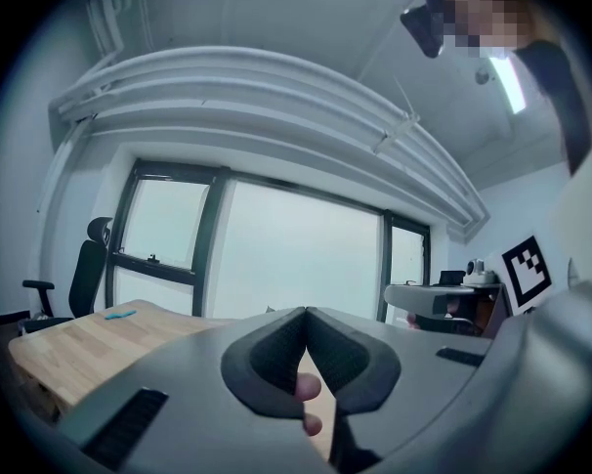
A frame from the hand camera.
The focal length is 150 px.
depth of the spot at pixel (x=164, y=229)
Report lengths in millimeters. 968
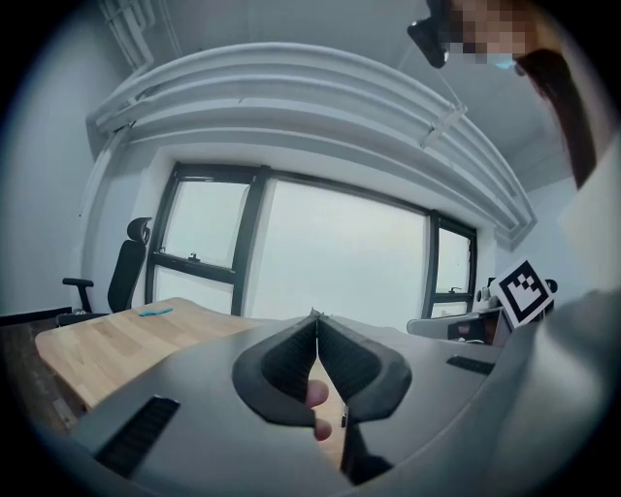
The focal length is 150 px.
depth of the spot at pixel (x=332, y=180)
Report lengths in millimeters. 1158
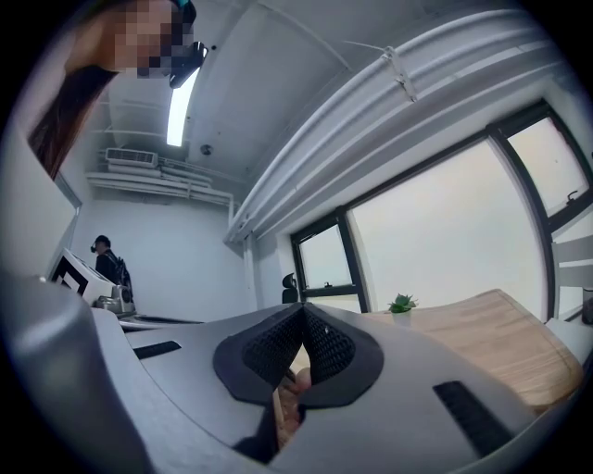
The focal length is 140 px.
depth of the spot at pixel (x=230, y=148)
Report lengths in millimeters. 1977
